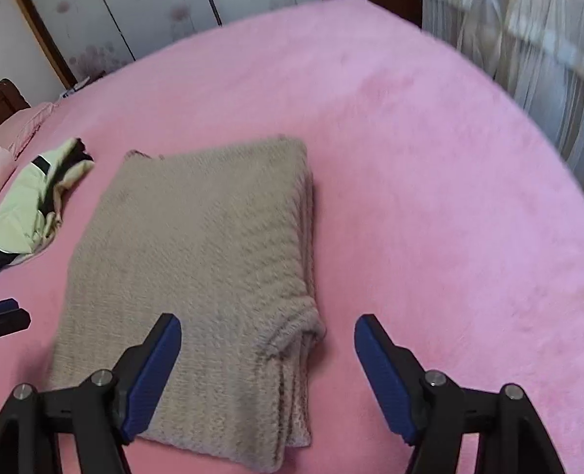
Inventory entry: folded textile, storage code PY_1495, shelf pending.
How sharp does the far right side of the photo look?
Somewhat blurry
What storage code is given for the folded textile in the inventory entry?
The storage code for the folded textile is PY_1495.
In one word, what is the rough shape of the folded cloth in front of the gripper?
Rectangle
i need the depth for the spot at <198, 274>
0.219 meters
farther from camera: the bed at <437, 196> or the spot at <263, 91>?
the spot at <263, 91>
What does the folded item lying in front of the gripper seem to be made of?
It seems to be made of a soft, fuzzy fabric.
